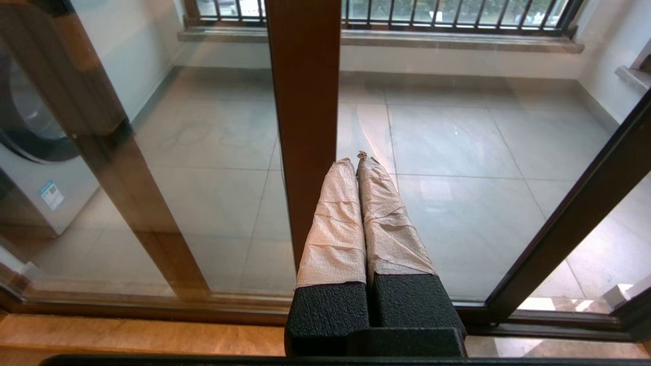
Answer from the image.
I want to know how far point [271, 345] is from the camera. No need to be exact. Around 1.03 m.
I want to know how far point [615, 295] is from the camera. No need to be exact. Around 1.09 m.
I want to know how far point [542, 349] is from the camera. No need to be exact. Around 1.03 m.
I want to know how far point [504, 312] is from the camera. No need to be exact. Around 1.05 m.
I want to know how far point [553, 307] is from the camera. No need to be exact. Around 1.14 m.
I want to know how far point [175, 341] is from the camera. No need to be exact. Around 1.02 m.
